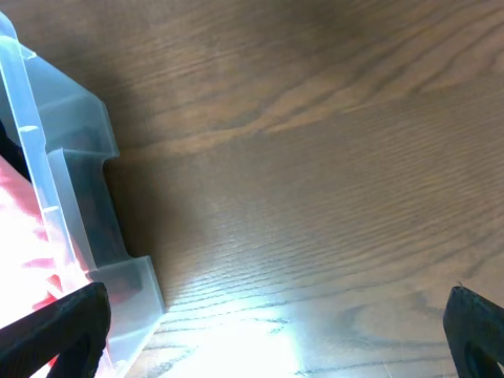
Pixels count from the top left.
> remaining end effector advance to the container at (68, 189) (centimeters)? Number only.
12.3
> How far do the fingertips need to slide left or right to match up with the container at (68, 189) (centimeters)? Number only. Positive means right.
-13.3
